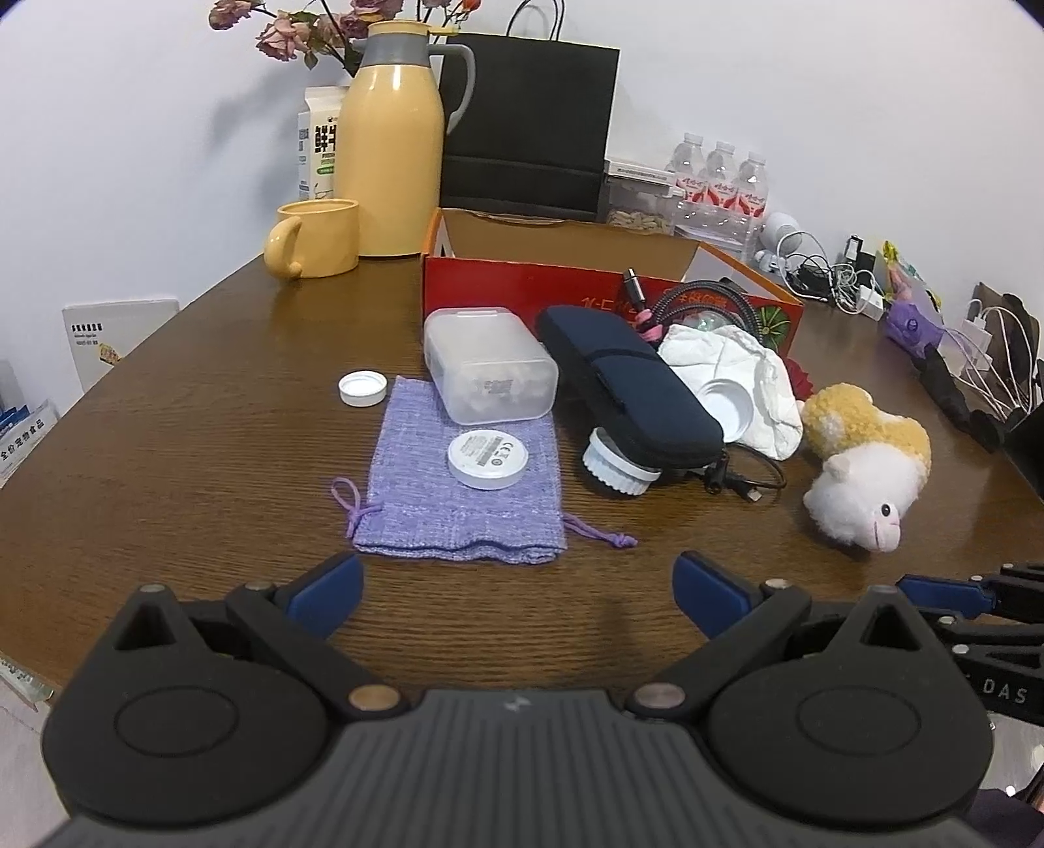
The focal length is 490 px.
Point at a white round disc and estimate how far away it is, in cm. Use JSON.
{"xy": [490, 458], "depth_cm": 24.3}
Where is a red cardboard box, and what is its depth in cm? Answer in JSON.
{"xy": [588, 287], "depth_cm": 34.7}
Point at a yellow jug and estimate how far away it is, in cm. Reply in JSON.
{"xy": [392, 137], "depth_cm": 47.9}
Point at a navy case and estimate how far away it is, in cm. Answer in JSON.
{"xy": [630, 392], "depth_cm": 24.5}
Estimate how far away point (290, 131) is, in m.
0.661
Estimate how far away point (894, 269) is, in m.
0.748
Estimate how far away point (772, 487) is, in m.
0.266
